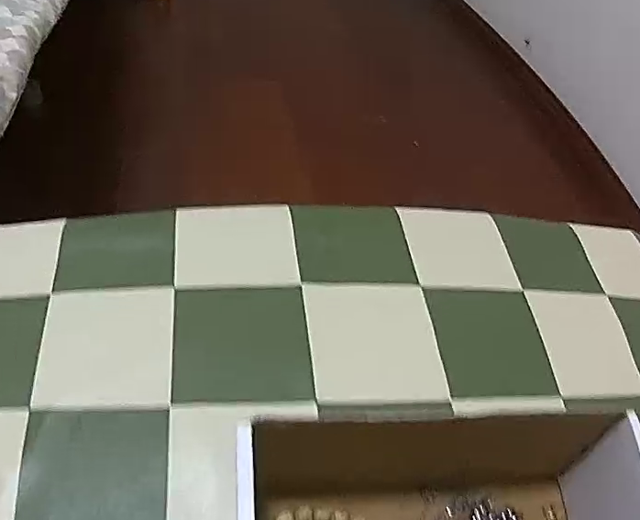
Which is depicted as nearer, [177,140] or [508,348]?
[508,348]

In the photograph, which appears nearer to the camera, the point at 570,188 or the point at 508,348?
the point at 508,348

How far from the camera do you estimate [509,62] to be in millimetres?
1661

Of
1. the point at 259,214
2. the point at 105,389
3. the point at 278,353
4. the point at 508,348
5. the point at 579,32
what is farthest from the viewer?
the point at 579,32

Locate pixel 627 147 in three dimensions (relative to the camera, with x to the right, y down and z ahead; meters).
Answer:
(0.735, -0.304, 1.180)

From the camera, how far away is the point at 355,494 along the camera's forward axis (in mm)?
250

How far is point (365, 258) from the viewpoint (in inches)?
14.30

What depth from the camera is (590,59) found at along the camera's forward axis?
50.05 inches

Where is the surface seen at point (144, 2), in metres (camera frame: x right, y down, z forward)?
(-0.555, -0.957, 1.814)

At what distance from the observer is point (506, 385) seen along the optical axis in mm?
312

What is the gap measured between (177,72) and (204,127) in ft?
0.96

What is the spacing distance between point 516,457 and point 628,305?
20.4 cm

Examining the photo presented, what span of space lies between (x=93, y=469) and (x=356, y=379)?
0.14m

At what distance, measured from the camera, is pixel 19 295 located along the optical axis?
0.31m

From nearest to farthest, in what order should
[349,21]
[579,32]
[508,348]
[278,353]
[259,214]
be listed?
[278,353]
[508,348]
[259,214]
[579,32]
[349,21]

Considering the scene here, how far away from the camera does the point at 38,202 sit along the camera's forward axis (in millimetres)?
1015

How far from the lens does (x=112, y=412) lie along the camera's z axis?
0.26m

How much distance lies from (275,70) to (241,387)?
132.5 cm

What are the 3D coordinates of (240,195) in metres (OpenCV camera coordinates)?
(-0.148, -0.125, 1.081)

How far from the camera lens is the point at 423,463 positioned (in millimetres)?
235

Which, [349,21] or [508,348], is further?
[349,21]

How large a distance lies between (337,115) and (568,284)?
1.03 m

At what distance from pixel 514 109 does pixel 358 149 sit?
591 mm
